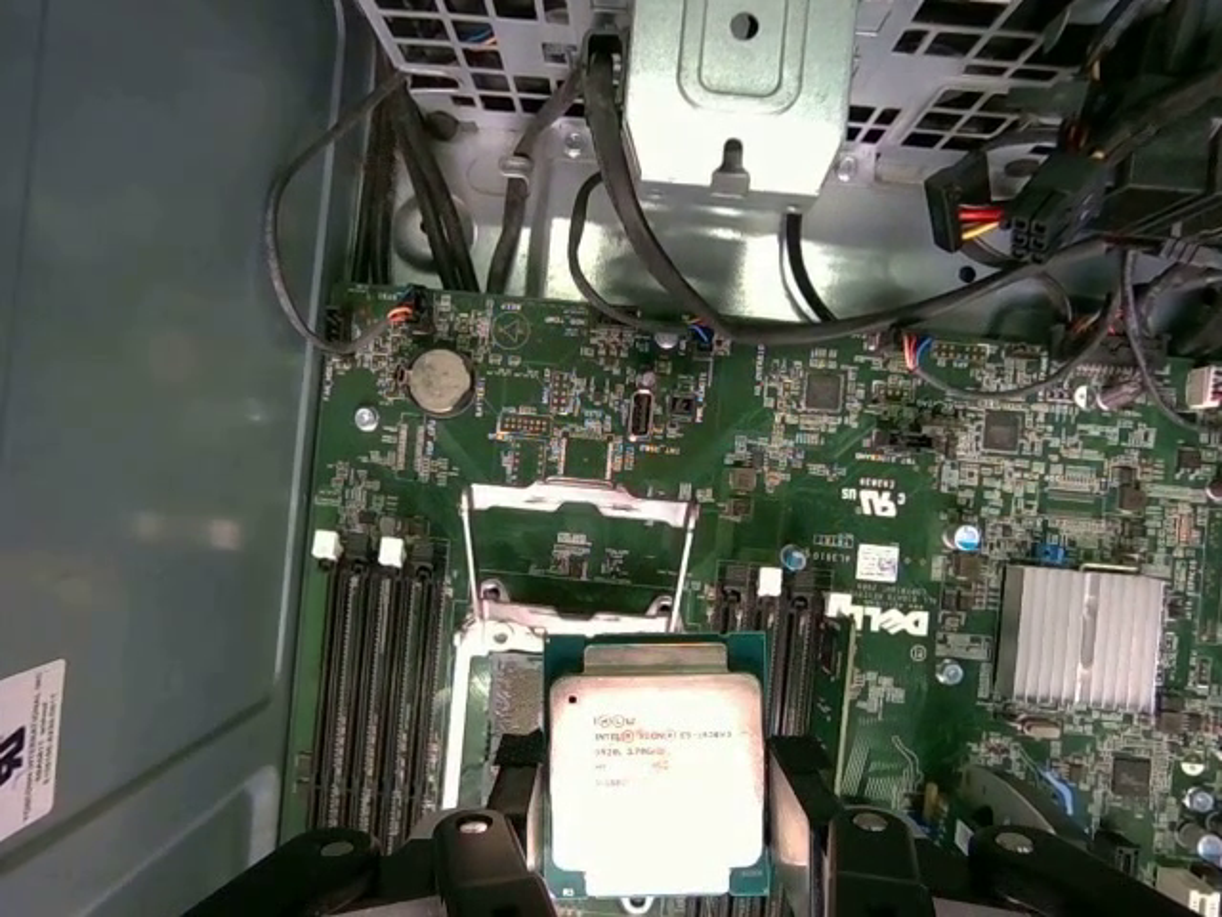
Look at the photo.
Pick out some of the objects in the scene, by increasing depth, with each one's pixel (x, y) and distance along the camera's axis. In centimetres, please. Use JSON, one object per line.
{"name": "black plastic connector", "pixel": [1064, 193], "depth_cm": 15.2}
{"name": "black cable", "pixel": [602, 115], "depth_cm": 17.1}
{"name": "black plastic connector", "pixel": [967, 180], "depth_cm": 20.3}
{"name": "black cable", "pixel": [577, 224], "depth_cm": 21.2}
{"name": "black cable", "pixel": [358, 113], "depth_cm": 22.5}
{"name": "black cable", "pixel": [1135, 312], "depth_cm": 22.7}
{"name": "silver metal heatsink", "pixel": [1083, 637], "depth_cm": 23.0}
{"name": "black memory slot", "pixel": [800, 598], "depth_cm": 23.5}
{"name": "metal CPU socket bracket", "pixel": [495, 623], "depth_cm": 23.9}
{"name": "black memory slot", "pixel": [340, 625], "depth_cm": 24.1}
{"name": "black memory slot", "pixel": [379, 597], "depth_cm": 24.1}
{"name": "green computer motherboard", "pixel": [862, 516], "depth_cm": 24.2}
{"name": "black memory slot", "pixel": [392, 830], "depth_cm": 24.2}
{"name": "black memory slot", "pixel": [434, 629], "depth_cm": 24.3}
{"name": "black cable", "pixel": [793, 224], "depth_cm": 25.1}
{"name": "black cable", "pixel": [430, 186], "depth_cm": 25.5}
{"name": "black cable", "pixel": [503, 256], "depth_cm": 25.8}

